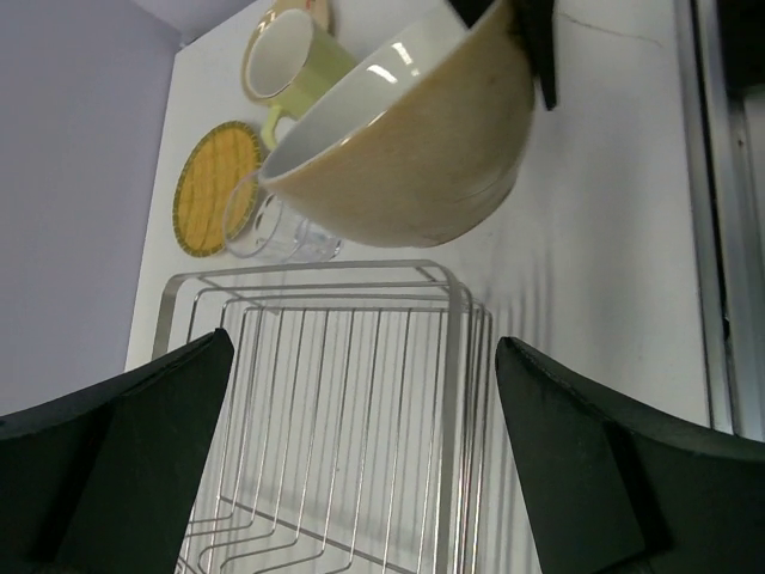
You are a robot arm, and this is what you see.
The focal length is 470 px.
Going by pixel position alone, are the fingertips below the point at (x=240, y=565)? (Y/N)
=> N
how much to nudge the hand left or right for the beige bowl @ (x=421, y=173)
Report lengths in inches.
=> 0.7 in right
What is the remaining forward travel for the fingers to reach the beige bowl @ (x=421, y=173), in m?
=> 0.042 m
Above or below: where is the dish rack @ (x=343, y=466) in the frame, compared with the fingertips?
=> below
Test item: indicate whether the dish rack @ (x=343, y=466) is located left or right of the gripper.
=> left
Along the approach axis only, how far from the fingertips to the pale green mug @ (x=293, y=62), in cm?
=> 33.0 cm
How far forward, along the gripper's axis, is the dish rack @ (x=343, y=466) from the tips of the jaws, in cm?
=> 6.2 cm
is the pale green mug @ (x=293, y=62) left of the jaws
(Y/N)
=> Y
